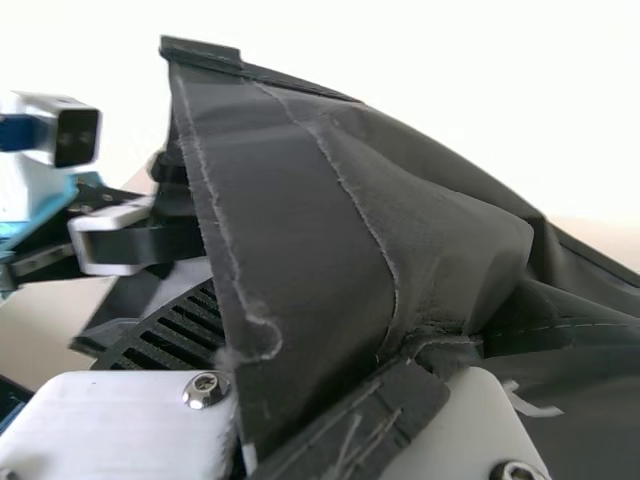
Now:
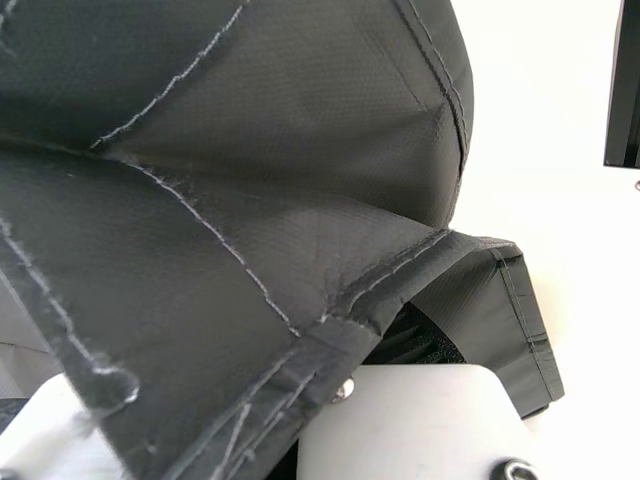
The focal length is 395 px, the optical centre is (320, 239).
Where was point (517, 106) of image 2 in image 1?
out of view
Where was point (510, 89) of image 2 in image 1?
out of view
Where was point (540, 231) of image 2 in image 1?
out of view
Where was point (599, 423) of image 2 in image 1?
out of view
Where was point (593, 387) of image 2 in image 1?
out of view
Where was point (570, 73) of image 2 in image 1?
out of view
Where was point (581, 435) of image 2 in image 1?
out of view
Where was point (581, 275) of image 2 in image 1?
out of view
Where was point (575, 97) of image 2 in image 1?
out of view
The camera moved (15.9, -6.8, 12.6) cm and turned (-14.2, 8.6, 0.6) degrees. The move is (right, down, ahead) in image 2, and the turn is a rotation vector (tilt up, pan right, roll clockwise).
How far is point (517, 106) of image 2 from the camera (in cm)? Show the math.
Match in image 1: out of view, so can't triangulate
Depth ~ 37.9 cm
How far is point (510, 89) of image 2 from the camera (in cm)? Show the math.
Match in image 1: out of view, so can't triangulate
Depth ~ 36.6 cm
